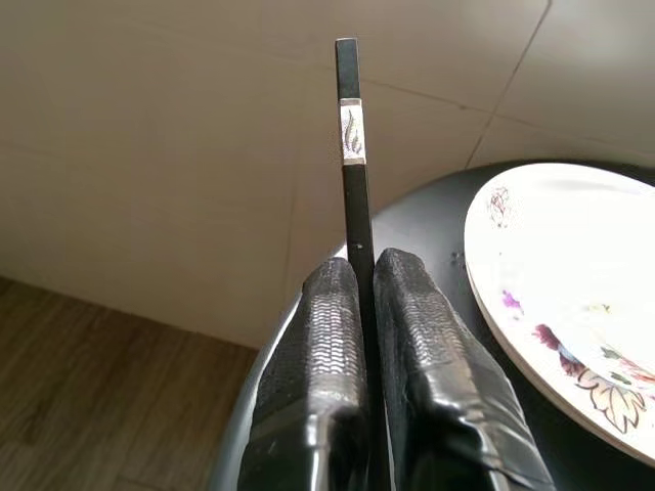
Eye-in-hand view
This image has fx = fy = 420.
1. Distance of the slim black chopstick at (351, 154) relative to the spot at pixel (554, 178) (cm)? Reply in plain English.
Looks like 26.0 centimetres.
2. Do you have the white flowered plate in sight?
yes
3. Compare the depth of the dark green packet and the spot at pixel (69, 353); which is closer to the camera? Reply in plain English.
I don't see a dark green packet.
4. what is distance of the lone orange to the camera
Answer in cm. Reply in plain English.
I can't find the lone orange in this picture.
